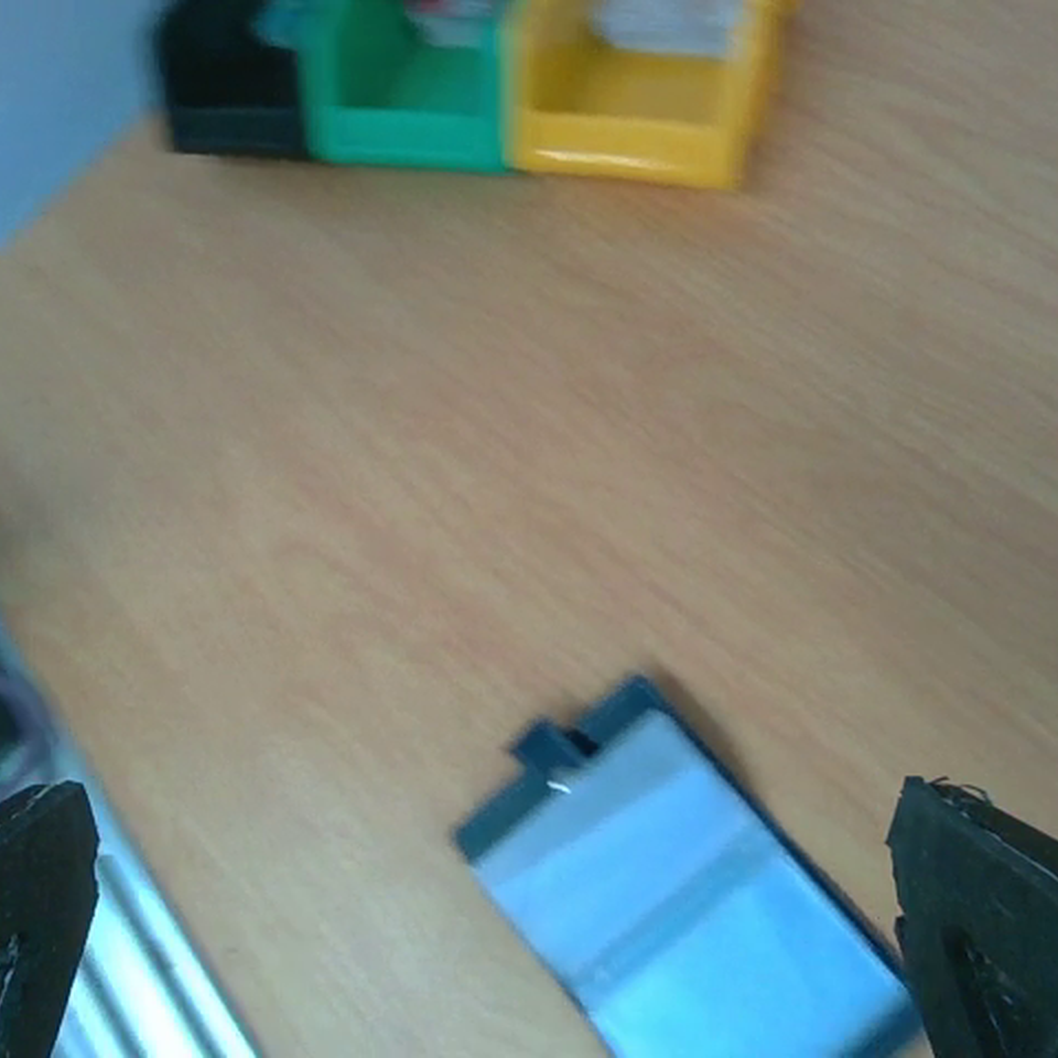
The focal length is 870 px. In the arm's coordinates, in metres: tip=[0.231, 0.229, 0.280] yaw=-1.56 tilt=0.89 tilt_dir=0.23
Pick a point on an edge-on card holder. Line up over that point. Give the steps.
Edge-on card holder: at (655, 891)
Going straight down, the gripper lands at: (675, 876)
Gap right in the image ≈ -0.007 m
Gap up in the image ≈ -0.005 m
Image right, in the arm's axes = (cos(yaw), sin(yaw)) = (cos(-1.56), sin(-1.56)) = (0.011, -1.000)
Image up, in the arm's axes = (-sin(yaw), cos(yaw)) = (1.000, 0.011)
Move = gap right × image right + gap up × image up = -0.007 × (0.011, -1.000) + (-0.005) × (1.000, 0.011) = (-0.005, 0.007) m
Target = tip + move = (0.231, 0.229) + (-0.005, 0.007) = (0.226, 0.236) m
Length of the move = √((-0.005)² + 0.007²) = 0.009 m
Lined up to begin with (within 0.02 m)? 0.009 < 0.02, so yes
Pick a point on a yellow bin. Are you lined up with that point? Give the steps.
Yellow bin: at (660, 137)
Going straight down, the gripper lands at: (675, 876)
Gap right in the image ≈ 0.024 m
Gap up in the image ≈ 0.334 m
Image right, in the arm's axes = (cos(yaw), sin(yaw)) = (cos(-1.56), sin(-1.56)) = (0.011, -1.000)
Image up, in the arm's axes = (-sin(yaw), cos(yaw)) = (1.000, 0.011)
Move = gap right × image right + gap up × image up = 0.024 × (0.011, -1.000) + 0.334 × (1.000, 0.011) = (0.334, -0.020) m
Target = tip + move = (0.231, 0.229) + (0.334, -0.020) = (0.565, 0.209) m
Length of the move = √(0.334² + (-0.020)²) = 0.335 m
Lined up (within 0.02 m)? 0.335 ≥ 0.02, so no
